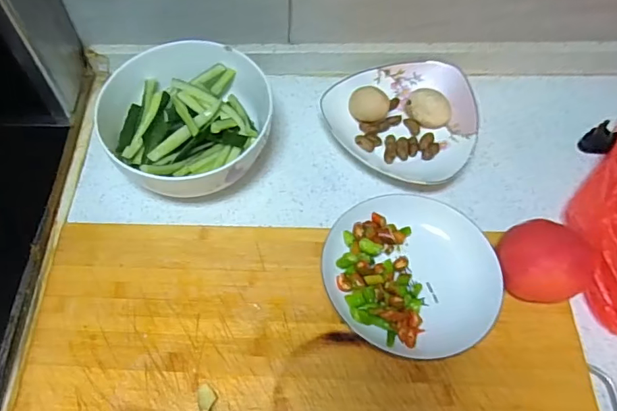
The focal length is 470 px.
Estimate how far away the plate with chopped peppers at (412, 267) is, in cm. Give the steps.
Opposite edges: (321, 274), (502, 274)
Physical size ≈ 19.0 cm
Size in the image = 502 − 321 = 181 px
Depth = focal length × physical size ÷ size in the image = 470 × 19.0 ÷ 181 = 49.3 cm
